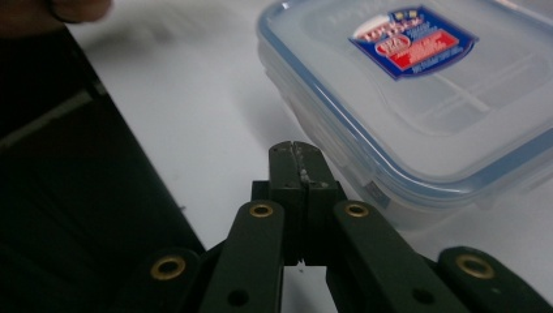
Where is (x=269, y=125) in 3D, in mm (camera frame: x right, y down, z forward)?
(-4, -18, 169)

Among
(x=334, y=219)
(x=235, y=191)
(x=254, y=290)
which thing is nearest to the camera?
(x=254, y=290)

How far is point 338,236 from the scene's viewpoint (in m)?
0.069

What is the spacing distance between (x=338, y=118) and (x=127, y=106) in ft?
0.558

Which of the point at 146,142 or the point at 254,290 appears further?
the point at 146,142

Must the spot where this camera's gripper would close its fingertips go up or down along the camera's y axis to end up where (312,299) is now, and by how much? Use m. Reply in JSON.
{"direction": "down", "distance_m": 0.051}

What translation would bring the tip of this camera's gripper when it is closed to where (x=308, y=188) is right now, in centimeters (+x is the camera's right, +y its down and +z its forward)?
(0.0, 0.2, -3.5)

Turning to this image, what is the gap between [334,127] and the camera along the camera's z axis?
9.8cm

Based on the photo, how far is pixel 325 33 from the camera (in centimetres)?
12.7

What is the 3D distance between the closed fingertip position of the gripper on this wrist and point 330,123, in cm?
2.5

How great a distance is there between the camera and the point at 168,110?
0.644 feet

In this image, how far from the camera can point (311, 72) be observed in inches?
4.59

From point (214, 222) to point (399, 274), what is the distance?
105 millimetres

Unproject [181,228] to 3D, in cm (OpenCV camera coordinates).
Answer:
(-4.8, 3.7, 14.4)

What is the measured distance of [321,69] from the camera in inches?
4.60

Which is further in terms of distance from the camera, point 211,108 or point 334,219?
point 211,108

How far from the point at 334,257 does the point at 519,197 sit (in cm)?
10.0

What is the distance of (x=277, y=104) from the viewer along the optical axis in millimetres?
177

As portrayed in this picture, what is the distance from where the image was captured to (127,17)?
0.287 m

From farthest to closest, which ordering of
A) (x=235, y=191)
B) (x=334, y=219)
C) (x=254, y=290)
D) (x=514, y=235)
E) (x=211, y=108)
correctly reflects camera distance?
(x=211, y=108)
(x=235, y=191)
(x=514, y=235)
(x=334, y=219)
(x=254, y=290)

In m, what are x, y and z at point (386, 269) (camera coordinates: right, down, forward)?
(0.021, 0.021, 0.053)

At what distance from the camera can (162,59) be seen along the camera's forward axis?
0.233 meters

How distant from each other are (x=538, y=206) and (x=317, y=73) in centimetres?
10.5

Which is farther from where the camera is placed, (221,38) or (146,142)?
(221,38)

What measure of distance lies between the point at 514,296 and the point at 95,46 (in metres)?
0.333

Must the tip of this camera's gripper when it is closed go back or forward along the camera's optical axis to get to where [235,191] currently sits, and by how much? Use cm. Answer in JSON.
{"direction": "forward", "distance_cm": 3.7}

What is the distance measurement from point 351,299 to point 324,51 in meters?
0.097
